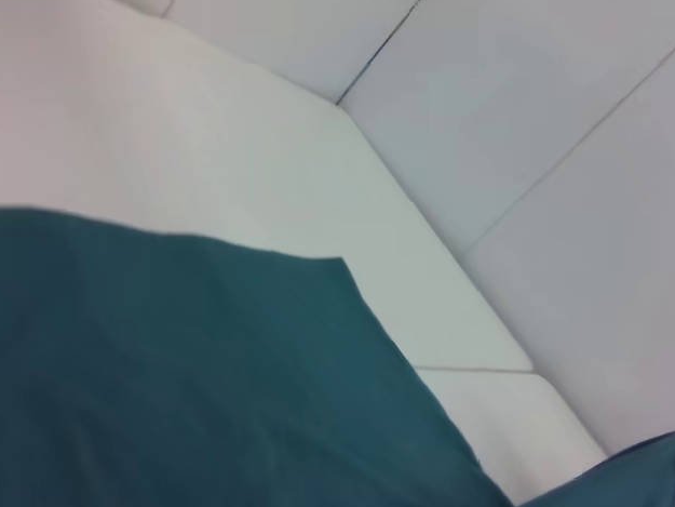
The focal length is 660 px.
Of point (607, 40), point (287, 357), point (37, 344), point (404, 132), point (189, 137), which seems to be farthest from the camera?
point (404, 132)

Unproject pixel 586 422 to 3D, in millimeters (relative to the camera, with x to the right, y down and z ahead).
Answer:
(321, 217, 855)

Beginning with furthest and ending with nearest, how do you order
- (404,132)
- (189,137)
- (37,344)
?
(404,132)
(189,137)
(37,344)

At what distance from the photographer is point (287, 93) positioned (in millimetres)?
1046

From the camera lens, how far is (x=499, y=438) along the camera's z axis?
67.5 centimetres

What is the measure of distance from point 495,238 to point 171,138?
509mm

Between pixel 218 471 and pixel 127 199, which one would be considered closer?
pixel 218 471

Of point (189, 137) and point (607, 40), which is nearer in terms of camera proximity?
point (189, 137)

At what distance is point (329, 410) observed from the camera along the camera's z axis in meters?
0.516

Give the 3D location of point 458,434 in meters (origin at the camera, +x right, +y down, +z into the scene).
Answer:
(0.113, 0.169, 0.619)

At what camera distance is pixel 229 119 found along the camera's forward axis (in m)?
0.820

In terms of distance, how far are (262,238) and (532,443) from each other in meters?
0.368

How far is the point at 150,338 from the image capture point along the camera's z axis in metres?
0.443

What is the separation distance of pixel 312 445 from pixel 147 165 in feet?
0.983

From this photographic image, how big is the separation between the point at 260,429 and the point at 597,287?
57.3 cm

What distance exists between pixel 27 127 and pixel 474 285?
664mm

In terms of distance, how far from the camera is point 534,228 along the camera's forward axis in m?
0.932

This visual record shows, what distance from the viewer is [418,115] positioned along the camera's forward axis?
3.568 ft

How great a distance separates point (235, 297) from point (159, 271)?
0.070m

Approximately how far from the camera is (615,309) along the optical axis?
845 millimetres

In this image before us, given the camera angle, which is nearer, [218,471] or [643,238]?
[218,471]

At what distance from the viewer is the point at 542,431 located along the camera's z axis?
760 mm

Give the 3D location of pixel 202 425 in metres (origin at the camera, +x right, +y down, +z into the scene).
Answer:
(-0.085, 0.109, 0.416)
